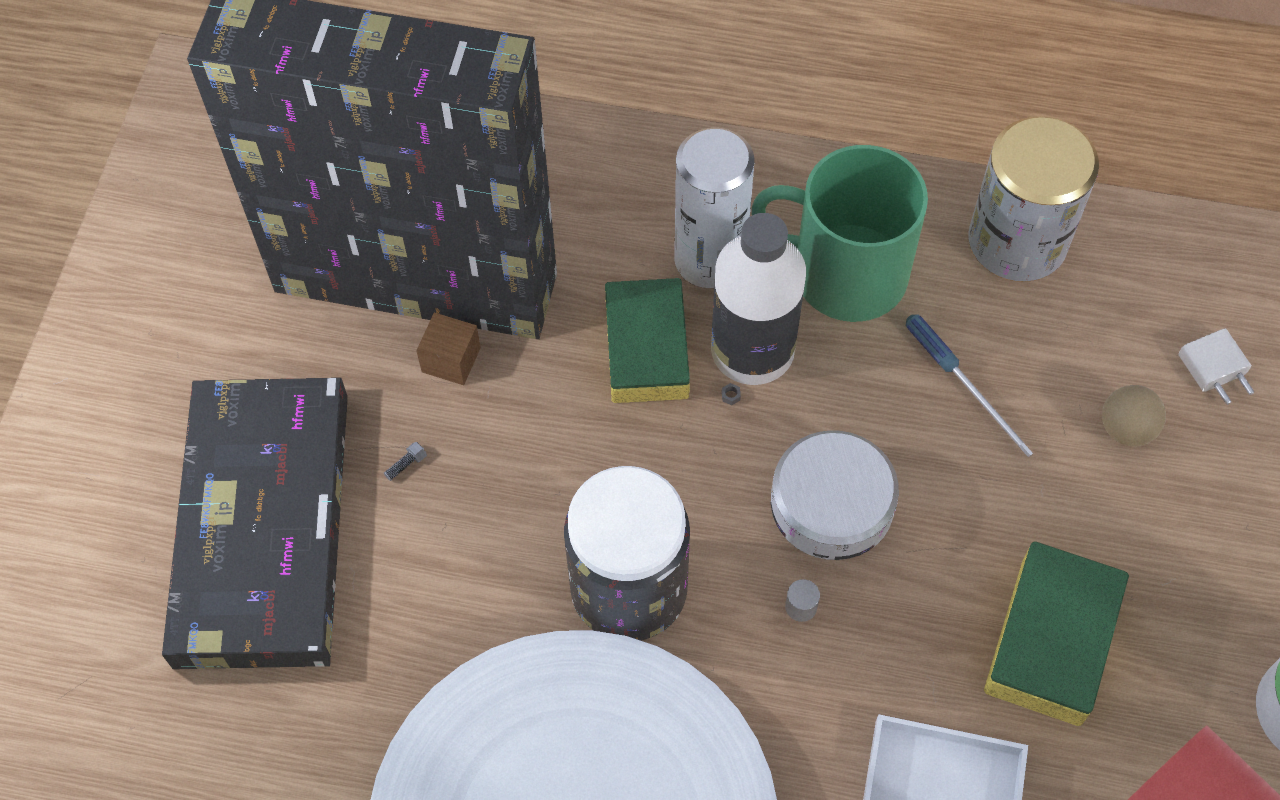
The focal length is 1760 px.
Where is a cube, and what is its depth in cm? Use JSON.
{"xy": [448, 348], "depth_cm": 123.8}
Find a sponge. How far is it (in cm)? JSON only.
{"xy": [647, 340], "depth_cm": 124.5}
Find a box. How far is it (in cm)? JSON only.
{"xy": [385, 158], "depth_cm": 110.7}
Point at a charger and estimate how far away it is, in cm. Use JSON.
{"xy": [1216, 362], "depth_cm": 124.7}
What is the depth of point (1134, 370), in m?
1.263
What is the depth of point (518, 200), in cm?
111.8
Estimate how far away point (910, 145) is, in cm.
227.6
